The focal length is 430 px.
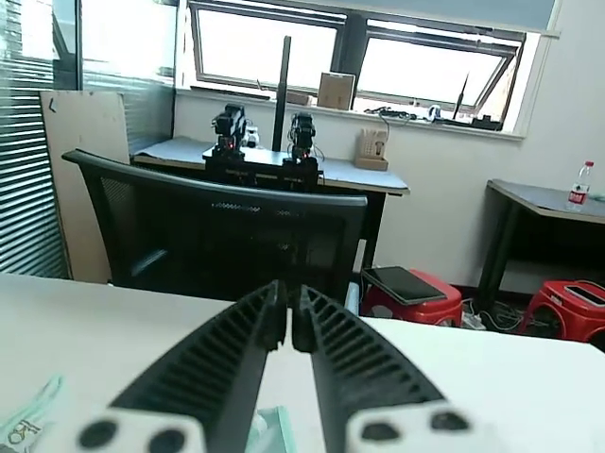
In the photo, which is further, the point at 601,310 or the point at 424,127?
the point at 424,127

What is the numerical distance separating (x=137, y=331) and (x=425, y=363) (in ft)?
1.19

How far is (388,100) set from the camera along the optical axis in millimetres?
2259

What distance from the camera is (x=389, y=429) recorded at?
76 millimetres

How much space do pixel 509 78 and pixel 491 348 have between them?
201.8 cm

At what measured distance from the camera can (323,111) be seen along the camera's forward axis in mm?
2180

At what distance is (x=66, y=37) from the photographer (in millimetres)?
1155

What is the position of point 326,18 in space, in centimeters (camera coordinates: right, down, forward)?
(14.8, -101.1, 214.7)

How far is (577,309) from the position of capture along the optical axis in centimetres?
159.0

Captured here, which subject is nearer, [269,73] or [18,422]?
[18,422]

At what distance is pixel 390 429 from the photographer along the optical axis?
0.250 ft

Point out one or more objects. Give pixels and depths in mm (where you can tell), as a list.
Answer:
- strap (25, 414): 403 mm
- black mesh chair (236, 226)

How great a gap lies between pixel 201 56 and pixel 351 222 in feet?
6.06

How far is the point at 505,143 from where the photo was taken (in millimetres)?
2179

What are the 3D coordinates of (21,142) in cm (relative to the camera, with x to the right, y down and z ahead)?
(-65.5, -18.8, 102.4)

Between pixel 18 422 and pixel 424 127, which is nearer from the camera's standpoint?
pixel 18 422

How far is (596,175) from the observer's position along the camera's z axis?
7.212 feet

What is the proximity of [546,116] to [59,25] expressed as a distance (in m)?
2.12
